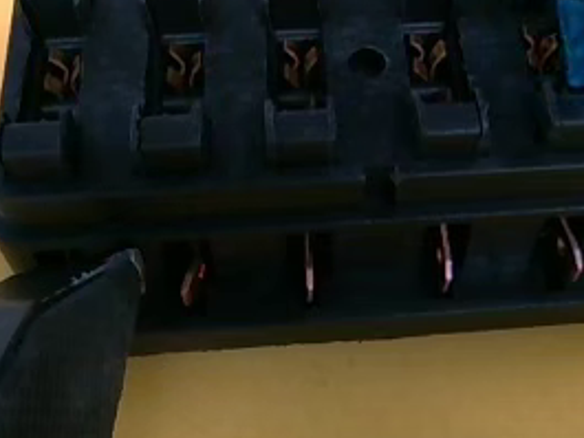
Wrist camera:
Estimate, in the real 3D scene, the distance from the point at 338,126 to the point at 311,25. No need to be exact. Tell me briefly.
Going straight from the point at 338,126 to the point at 311,25 covers 0.02 metres.

From where this photo was taken, how far away is the point at 27,324? No need to be exact. Tell me briefly.
Relative to the camera, the point at 27,324 sits at a depth of 0.07 metres.

how far away is the point at 311,25 from the camera in this shot
No need to be exact. Tell me briefly.
Measured from the camera, the point at 311,25 is 0.11 metres away.

Depth reading at the point at 305,126? No need to be exact. Tell me briefly.
The point at 305,126 lies at roughly 0.10 metres from the camera.

Determine whether the point at 349,368 is positioned at a distance of less than 0.08 metres from the camera.
No.

Camera distance of the point at 338,126? No need to be exact. Tell me briefly.
The point at 338,126 is at a depth of 0.10 metres.

How far does the camera sit from the point at 164,329? No need to be exact. Tell me briefly.
Measured from the camera, the point at 164,329 is 0.11 metres away.

what depth is the point at 203,49 at
No need to be exact. Tell me briefly.
The depth of the point at 203,49 is 0.11 metres.

